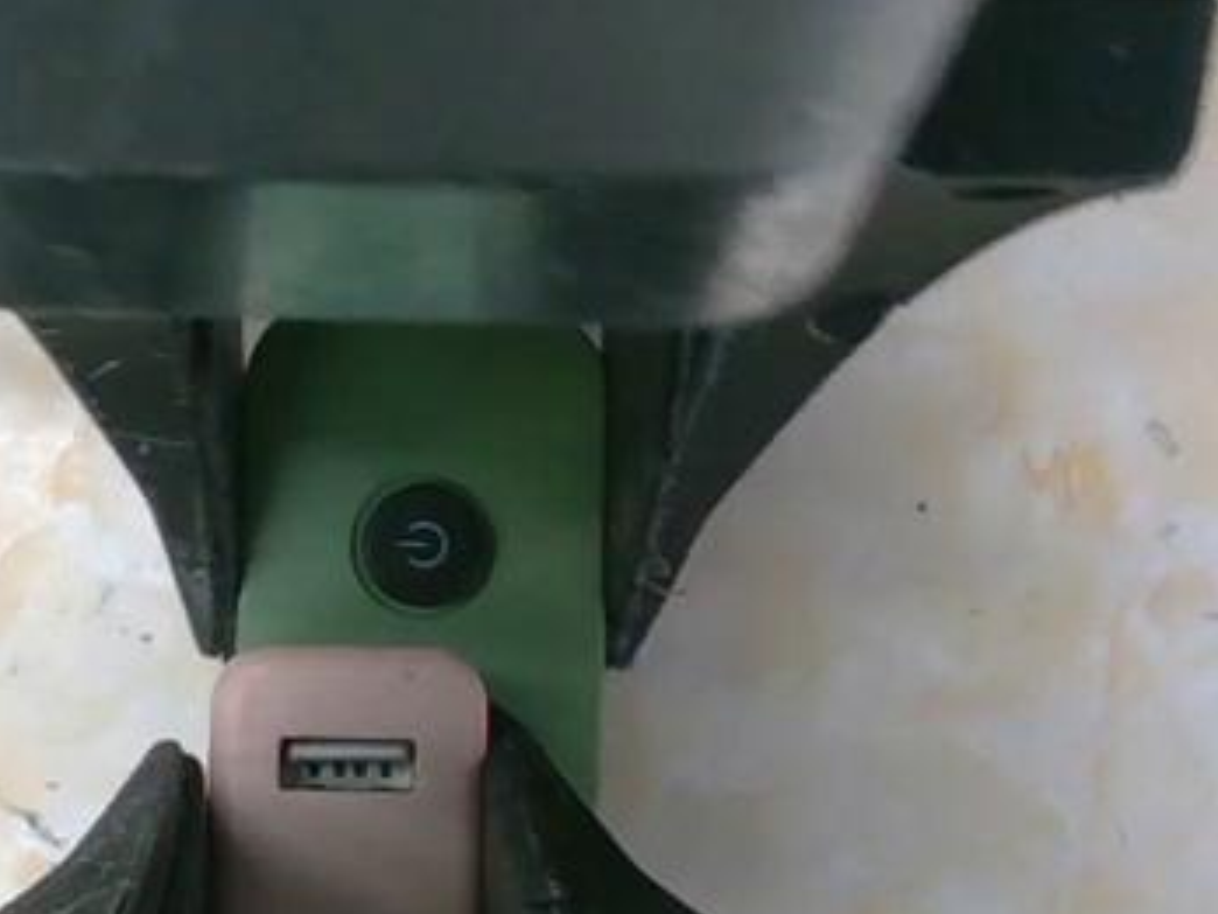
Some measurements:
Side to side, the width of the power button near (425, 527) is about 1.7 centimetres.
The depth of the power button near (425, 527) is 18.4 centimetres.
